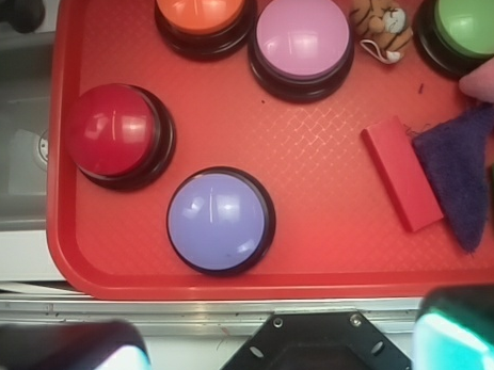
The real-world distance between the red button @ (118, 133) and the red block @ (402, 173) is approximately 217 mm.
For the red block, the width is 32 mm.
The red button lies at roughly 255 mm from the camera.
At its longest, the red block measures roughly 88 mm.
